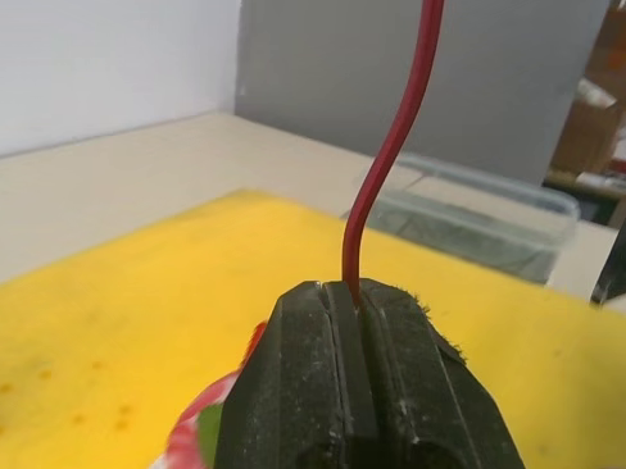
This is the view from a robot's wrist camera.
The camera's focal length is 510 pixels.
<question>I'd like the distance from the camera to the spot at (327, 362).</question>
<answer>6.5 cm</answer>
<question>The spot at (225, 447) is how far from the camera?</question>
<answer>5.9 cm</answer>
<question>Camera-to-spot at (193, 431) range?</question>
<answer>18.3 cm</answer>
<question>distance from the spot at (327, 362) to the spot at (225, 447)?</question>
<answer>1.6 cm</answer>
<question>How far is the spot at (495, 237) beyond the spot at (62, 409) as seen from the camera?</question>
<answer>19.2 cm</answer>
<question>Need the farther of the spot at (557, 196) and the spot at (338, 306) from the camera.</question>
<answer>The spot at (557, 196)</answer>
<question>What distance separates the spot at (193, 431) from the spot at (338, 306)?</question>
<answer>13.3 cm</answer>
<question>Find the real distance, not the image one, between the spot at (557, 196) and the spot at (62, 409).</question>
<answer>50.2 cm</answer>
